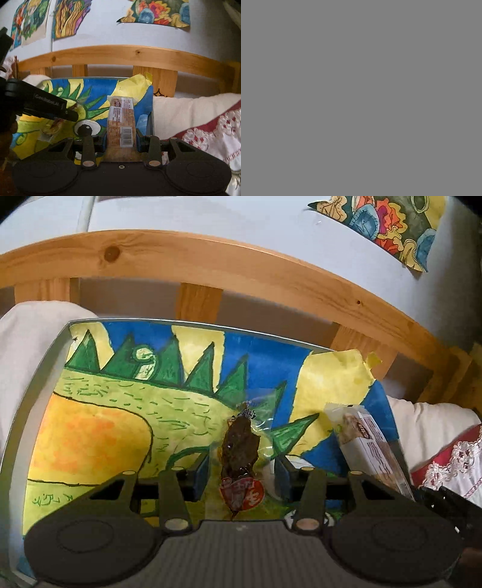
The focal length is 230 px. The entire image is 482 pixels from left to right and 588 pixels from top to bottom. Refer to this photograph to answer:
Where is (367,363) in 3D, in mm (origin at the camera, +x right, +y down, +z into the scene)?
(151, -52, 238)

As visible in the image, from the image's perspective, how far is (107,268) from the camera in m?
0.171

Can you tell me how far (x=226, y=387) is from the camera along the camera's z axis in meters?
0.212

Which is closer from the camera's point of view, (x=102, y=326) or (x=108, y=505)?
(x=108, y=505)

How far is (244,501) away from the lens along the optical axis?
0.135 m

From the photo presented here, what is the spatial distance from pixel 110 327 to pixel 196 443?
14.7 centimetres

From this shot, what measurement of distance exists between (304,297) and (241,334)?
0.081m

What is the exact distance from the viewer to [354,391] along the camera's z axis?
23.4cm

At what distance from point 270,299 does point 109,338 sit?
0.172 m

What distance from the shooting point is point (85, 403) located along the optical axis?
164 millimetres

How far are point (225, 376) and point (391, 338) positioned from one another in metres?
0.233

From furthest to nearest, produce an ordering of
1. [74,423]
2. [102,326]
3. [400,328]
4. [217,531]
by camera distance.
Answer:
[400,328], [102,326], [74,423], [217,531]

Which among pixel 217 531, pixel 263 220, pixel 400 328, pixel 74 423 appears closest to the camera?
pixel 217 531

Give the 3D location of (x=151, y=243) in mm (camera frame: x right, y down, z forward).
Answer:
(-92, -162, 165)

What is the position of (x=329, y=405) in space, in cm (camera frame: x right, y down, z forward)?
(8.8, 0.0, 21.8)

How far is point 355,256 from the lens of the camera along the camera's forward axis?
23.7 cm

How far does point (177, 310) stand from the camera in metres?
0.216

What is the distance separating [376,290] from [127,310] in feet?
1.152

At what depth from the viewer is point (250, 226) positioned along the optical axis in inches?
8.36

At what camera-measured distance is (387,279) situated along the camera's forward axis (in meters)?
0.254

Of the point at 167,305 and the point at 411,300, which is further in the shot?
the point at 411,300

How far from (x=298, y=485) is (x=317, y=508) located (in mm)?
35
